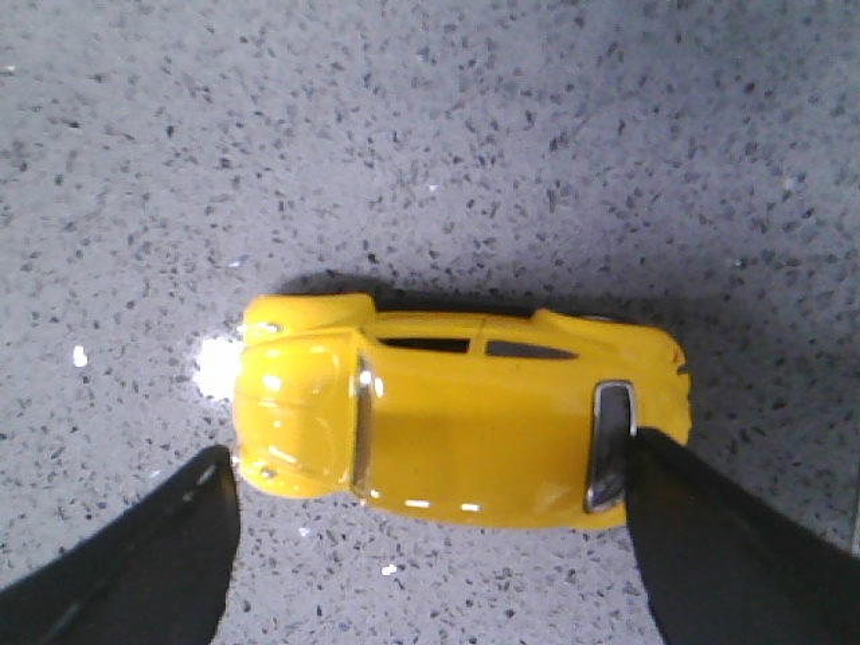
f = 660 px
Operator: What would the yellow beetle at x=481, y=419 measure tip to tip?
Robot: 3.9 inches
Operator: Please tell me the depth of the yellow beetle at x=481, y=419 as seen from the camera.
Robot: 5.0 inches
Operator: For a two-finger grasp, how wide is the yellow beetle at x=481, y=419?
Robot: 1.7 inches
